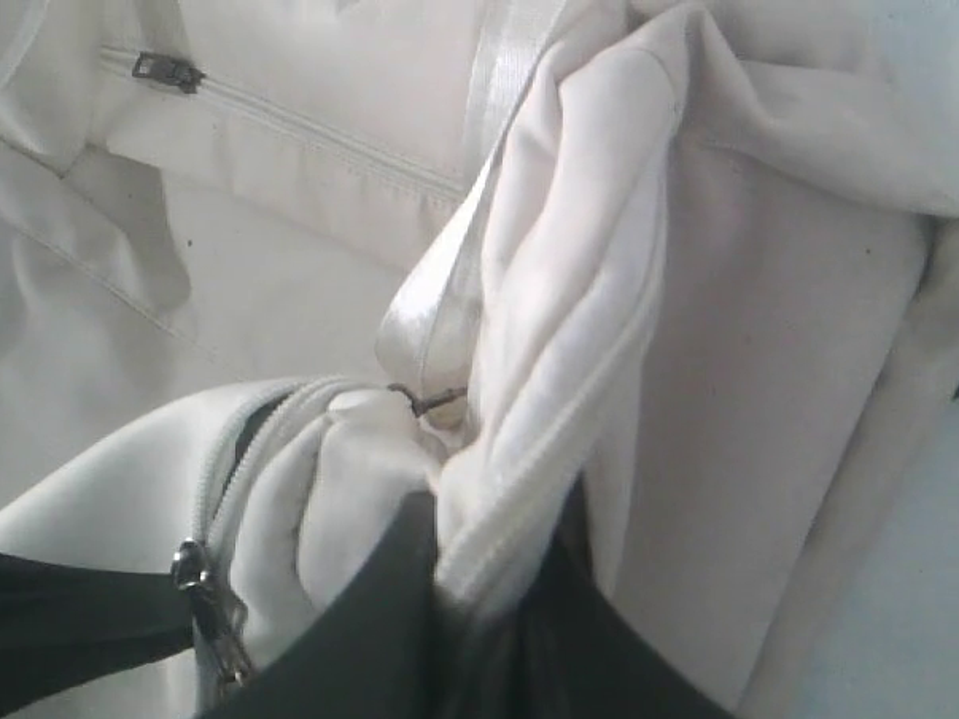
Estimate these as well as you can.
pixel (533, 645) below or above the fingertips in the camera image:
Below
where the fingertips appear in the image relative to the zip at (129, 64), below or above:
Below
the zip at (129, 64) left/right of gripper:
Left
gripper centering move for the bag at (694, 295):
Right 5.4 centimeters and up 1.8 centimeters
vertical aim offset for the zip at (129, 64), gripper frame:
Up 6.8 centimeters
